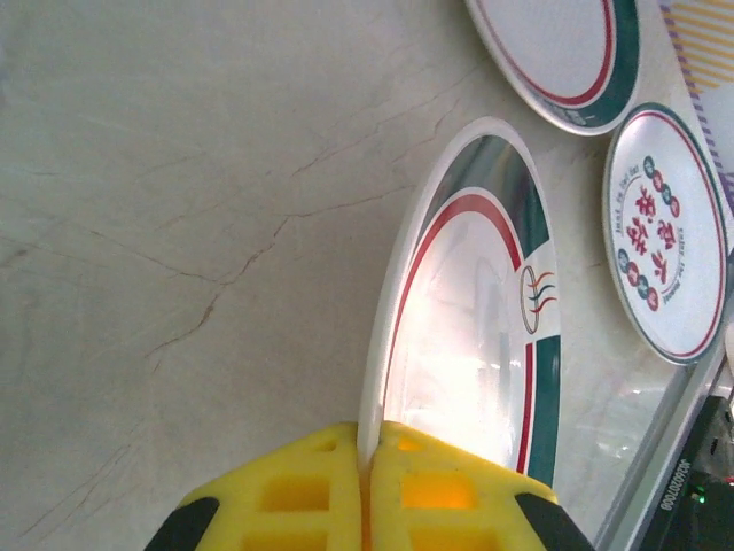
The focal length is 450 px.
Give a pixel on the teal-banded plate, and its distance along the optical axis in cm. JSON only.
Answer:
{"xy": [470, 333], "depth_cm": 15.8}

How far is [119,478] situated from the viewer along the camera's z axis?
12.8 centimetres

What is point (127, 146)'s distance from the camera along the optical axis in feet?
0.452

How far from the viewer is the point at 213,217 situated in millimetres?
150

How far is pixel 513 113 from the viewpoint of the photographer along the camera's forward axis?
247mm

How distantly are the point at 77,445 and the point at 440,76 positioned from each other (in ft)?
0.683

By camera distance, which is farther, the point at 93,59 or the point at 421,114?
the point at 421,114

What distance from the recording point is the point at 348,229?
17.9 cm

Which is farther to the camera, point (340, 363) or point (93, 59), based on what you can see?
point (340, 363)

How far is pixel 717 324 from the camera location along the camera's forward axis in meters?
0.335

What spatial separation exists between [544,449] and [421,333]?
4.56 inches

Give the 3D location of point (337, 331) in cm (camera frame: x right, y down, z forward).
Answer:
(-0.9, 2.1, 17.2)

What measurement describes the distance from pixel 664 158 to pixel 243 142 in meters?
0.322

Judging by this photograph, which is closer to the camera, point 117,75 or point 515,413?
point 117,75

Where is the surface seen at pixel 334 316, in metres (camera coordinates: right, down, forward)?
(-0.010, 0.015, 0.172)

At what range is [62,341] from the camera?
12.4 cm

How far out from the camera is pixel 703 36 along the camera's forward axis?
0.412 meters

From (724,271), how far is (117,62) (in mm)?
427
